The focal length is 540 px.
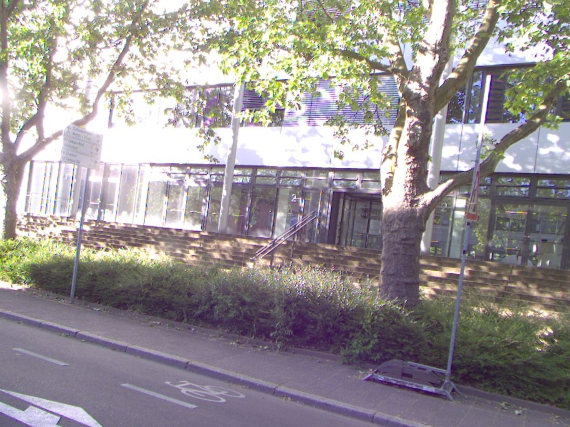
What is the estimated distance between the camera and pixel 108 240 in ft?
67.0

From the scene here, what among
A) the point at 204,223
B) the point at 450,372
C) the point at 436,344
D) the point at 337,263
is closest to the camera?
the point at 450,372

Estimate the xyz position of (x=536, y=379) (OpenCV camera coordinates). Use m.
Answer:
(3.33, 2.13, 7.39)

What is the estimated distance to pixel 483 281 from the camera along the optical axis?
15.0 meters

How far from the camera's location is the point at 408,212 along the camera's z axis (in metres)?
8.81

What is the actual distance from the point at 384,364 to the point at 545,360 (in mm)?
2211

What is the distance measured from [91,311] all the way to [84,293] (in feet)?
2.89

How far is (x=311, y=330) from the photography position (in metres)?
8.71

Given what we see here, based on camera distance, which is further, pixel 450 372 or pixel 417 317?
pixel 417 317

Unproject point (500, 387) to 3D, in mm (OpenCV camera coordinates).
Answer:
(2932, 2309, 7567)

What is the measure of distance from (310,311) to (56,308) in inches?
203

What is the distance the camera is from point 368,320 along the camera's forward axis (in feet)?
27.2

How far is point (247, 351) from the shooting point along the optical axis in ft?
27.9

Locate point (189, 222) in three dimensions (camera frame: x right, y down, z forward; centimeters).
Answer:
(-542, 50, 3013)

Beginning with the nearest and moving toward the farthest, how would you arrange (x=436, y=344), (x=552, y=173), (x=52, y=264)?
(x=436, y=344)
(x=52, y=264)
(x=552, y=173)

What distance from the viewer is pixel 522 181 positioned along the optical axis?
24.3m

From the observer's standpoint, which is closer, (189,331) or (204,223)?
(189,331)

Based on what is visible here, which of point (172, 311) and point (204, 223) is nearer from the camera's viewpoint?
point (172, 311)

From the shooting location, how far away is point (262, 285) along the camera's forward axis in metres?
9.97

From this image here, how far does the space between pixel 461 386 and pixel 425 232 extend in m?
2.56

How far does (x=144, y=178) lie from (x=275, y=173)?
379 inches

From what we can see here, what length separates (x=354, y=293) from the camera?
8.87 meters

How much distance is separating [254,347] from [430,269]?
8.48 metres
